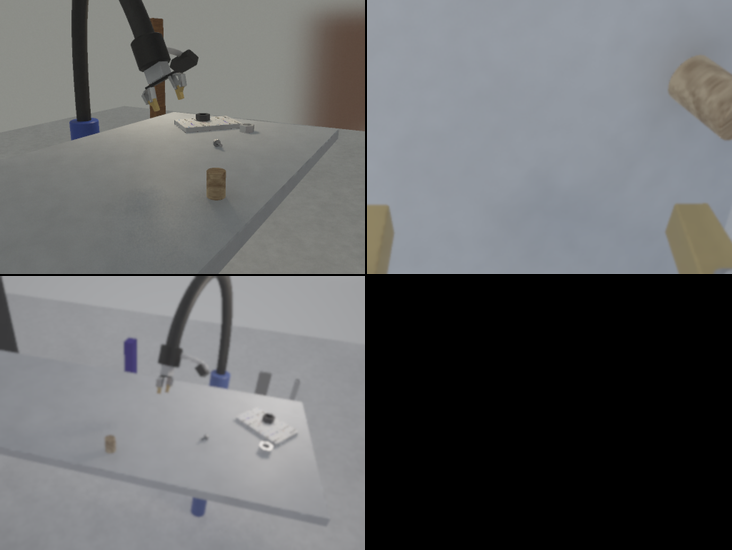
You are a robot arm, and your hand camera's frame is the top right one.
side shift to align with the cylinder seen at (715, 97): right by 11.6 centimetres
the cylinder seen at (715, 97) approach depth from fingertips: 15.3 centimetres
